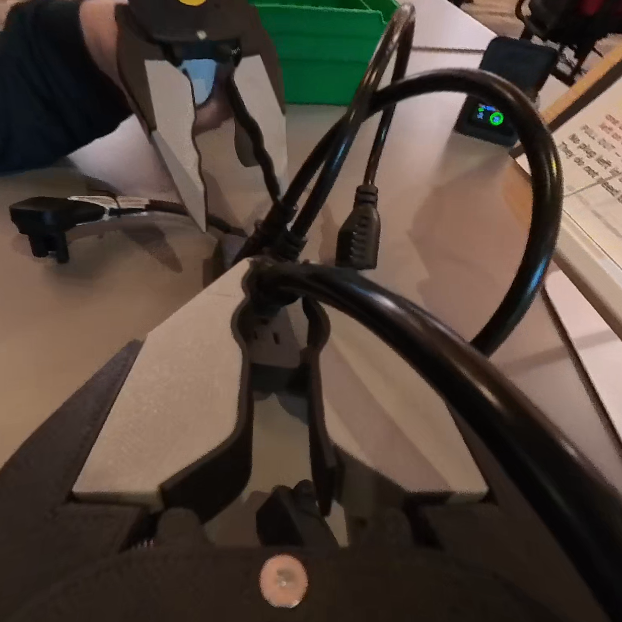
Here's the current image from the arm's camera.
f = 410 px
Q: Tell me by how much pixel <451, 165> is farther from the camera than pixel <617, 401>. [cm]
A: 17.0
Q: Tell me by how much pixel <109, 301> is farther from the camera than pixel <216, 471>. [cm]
A: 20.0
Q: Tell me by how much pixel <119, 189> is farther from the camera than pixel <86, 49>. [cm]
A: 6.7
Q: how far away is pixel <549, 372> from the camera in this shot
[cm]
A: 29.1
Q: I want to know how far pixel <549, 372> is from pixel <86, 49>. [cm]
A: 39.5
Q: I'm wondering how far pixel <617, 401> is from pixel <216, 471>. [cm]
A: 30.2
